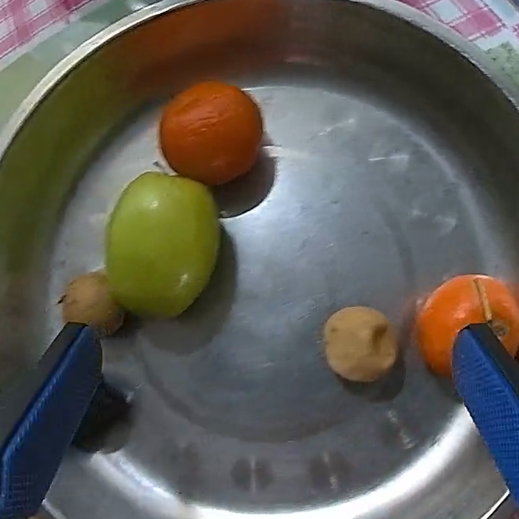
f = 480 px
(1) Quick check: is the green fruit @ (165,219) less than 72 mm wide? Format: JSON
Solution: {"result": true}
(2) Move the green fruit @ (165,219), not the camera: which way, horizontally, gets it centred in the image? Format: JSON
Solution: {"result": "right"}
